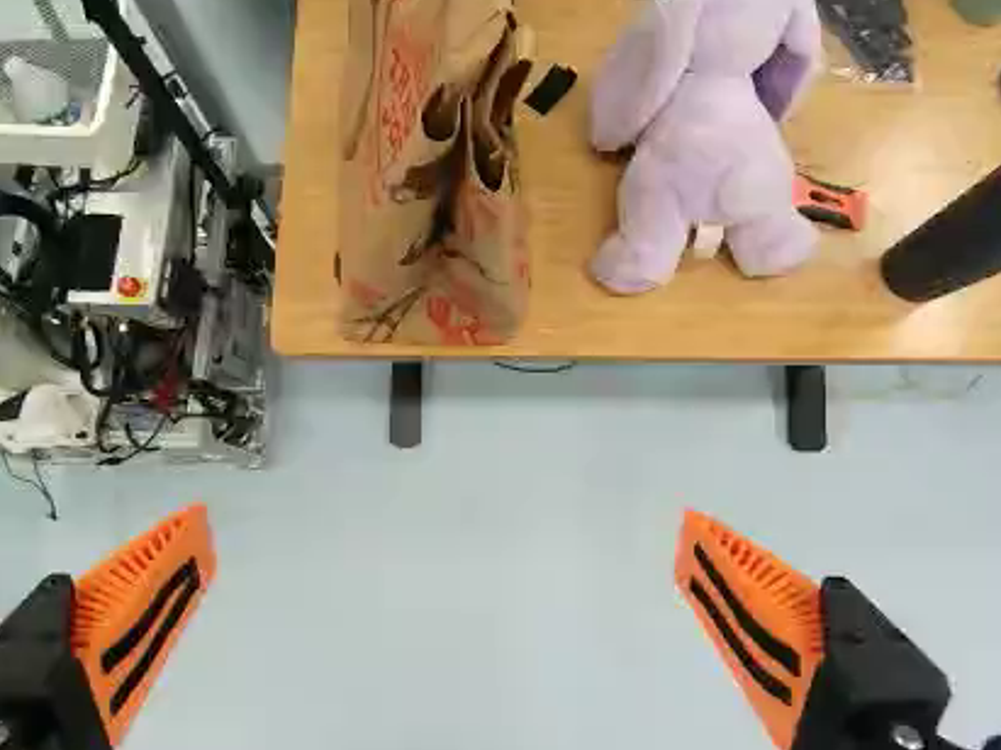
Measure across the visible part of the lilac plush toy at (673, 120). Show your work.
Physical span: about 17.2 cm
Edge pixels: (593, 120), (780, 120)
Span in the image = 780 - 593 = 187 px
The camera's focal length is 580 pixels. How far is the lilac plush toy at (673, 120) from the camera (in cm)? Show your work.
Distance from the camera = focal length * physical span / span in the image = 580 * 17.2 / 187 = 53.3 cm
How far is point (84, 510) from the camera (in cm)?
127.5
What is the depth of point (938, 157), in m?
0.64
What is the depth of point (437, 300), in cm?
55.2
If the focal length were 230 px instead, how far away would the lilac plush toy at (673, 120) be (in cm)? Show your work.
Distance from the camera = focal length * physical span / span in the image = 230 * 17.2 / 187 = 21.2 cm
